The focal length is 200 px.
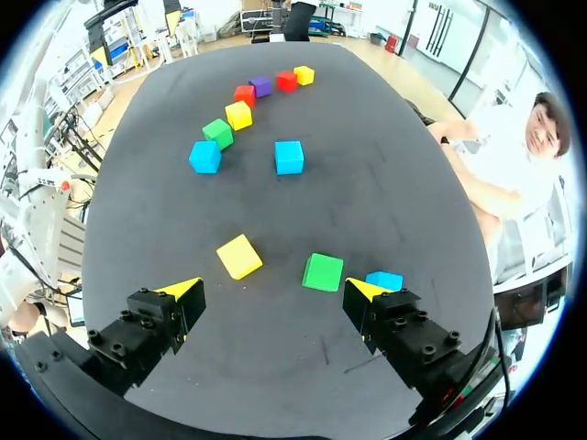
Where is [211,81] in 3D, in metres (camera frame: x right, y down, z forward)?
(-0.154, -0.294, 0.338)

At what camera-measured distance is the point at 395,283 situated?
15.6 centimetres

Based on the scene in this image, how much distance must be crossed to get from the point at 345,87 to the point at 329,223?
31.3 cm

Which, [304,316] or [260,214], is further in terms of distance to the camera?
[260,214]

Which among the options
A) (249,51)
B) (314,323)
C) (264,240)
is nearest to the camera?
(314,323)

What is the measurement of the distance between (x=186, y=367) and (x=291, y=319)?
0.430 ft

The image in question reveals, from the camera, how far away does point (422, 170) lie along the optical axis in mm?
250

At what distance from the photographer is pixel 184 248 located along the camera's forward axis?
7.72 inches

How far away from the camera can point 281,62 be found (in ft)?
1.23

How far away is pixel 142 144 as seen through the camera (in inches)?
10.35

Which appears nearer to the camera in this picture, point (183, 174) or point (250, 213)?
point (250, 213)

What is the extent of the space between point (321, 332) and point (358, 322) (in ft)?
0.34

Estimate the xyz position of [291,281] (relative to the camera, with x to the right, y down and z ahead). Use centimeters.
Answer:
(1.0, 6.9, 18.6)

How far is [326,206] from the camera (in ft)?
0.72

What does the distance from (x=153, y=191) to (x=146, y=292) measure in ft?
0.69

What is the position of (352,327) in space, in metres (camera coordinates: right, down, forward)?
(0.074, 0.119, 0.165)

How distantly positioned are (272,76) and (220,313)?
0.43 metres

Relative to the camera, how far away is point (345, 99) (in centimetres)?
31.1

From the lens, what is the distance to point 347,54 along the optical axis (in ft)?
1.41

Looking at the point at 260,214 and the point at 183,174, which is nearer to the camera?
the point at 260,214

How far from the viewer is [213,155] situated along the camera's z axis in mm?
216

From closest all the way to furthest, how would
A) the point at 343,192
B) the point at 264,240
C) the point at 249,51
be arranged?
the point at 264,240
the point at 343,192
the point at 249,51

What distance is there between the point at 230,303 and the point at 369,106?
394 millimetres
